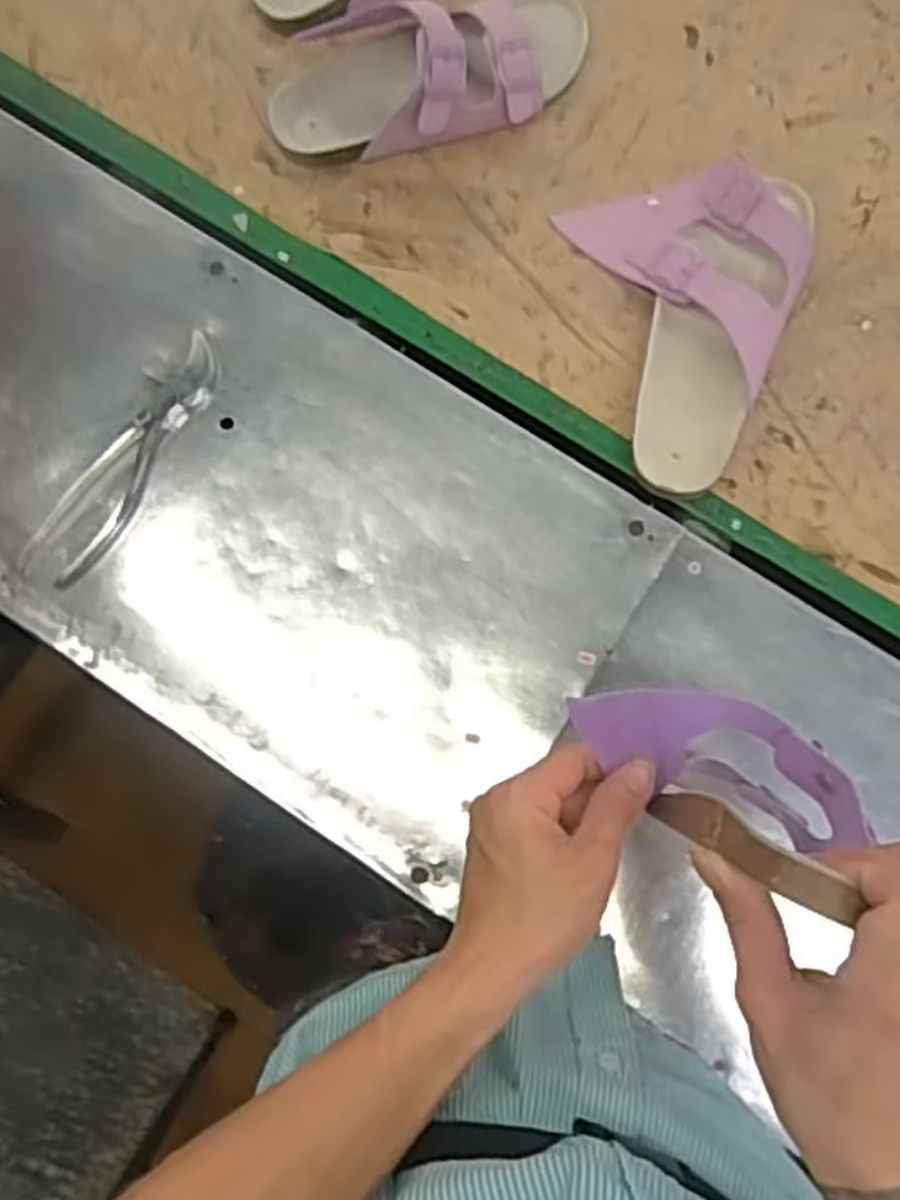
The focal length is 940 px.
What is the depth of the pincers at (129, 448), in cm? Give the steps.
Edges: (213, 347), (50, 584)
Physical size ≈ 19.8 cm
Apparent size = √((213 − 50)² + (584 − 347)²) = 288 px
Depth = focal length × physical size / apparent size = 940 × 19.8 / 288 = 64.6 cm
